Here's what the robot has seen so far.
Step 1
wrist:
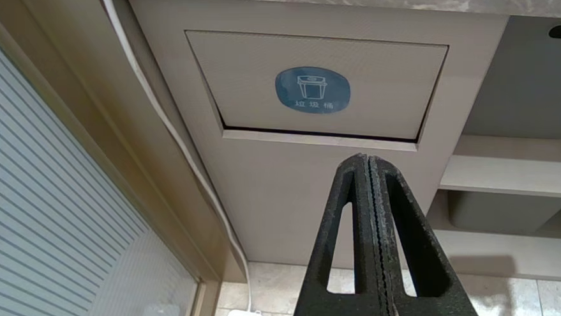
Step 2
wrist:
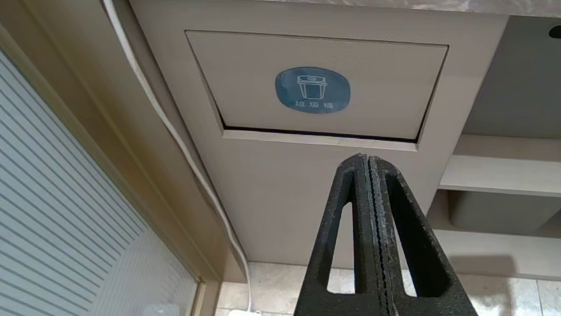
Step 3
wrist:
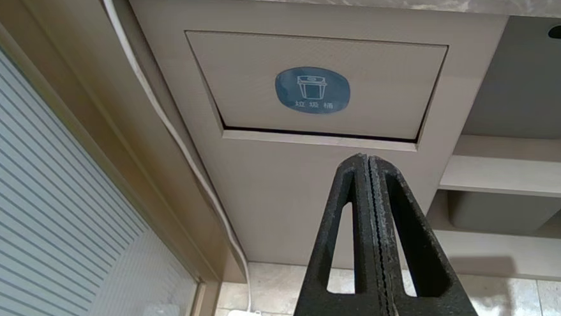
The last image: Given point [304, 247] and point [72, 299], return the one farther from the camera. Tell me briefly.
When point [304, 247] and point [72, 299] are compared by camera distance, the farther is point [304, 247].
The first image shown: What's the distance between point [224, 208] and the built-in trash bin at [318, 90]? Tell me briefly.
From point [224, 208] to the built-in trash bin at [318, 90] it is 16.4 in.
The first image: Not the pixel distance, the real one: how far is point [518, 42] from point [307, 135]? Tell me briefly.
Point [307, 135] lies at a distance from point [518, 42] of about 13.1 in.
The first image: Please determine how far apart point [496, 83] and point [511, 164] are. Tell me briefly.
The distance of point [496, 83] from point [511, 164] is about 6.9 in.
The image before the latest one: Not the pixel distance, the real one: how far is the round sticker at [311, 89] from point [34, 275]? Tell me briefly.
Measured point to point, the round sticker at [311, 89] and point [34, 275] are 15.6 in apart.
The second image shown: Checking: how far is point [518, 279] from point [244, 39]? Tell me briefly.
Point [518, 279] and point [244, 39] are 37.8 in apart.
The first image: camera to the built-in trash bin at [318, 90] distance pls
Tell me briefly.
The built-in trash bin at [318, 90] is at a depth of 22.3 in.
